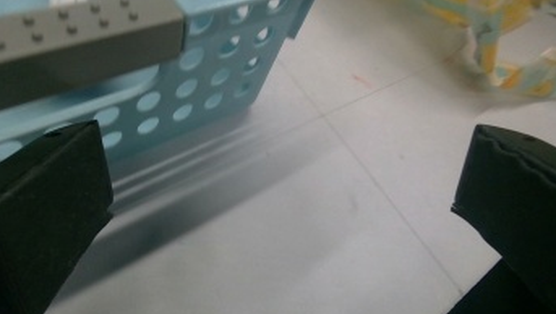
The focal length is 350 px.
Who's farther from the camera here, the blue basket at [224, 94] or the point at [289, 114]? Farther: the point at [289, 114]
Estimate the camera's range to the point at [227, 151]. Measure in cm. Around 16.3 cm.
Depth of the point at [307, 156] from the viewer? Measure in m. It's about 0.175 m away.
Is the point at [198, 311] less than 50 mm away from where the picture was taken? No.
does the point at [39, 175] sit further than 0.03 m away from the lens Yes.
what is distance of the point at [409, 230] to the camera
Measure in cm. The camera is 17.0 cm from the point at [409, 230].
